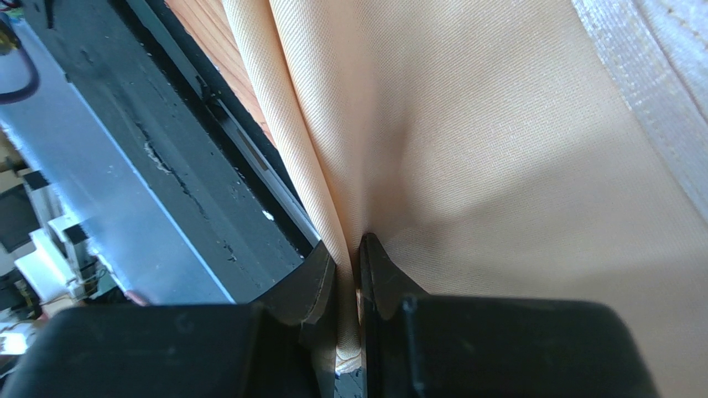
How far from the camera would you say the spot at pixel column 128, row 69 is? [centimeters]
21.8

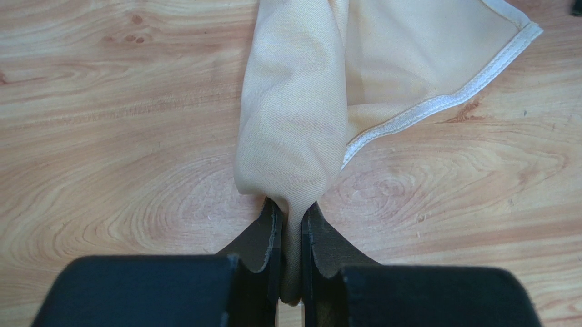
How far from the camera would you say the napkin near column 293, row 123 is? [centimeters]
12.5

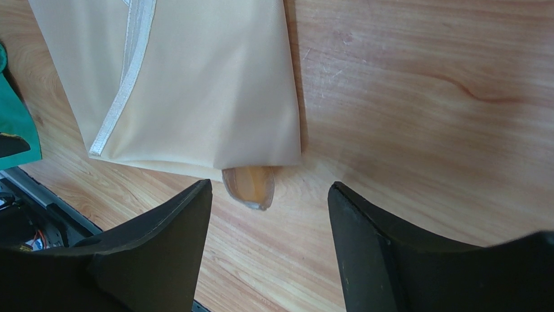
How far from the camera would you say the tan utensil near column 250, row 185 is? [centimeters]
16.4

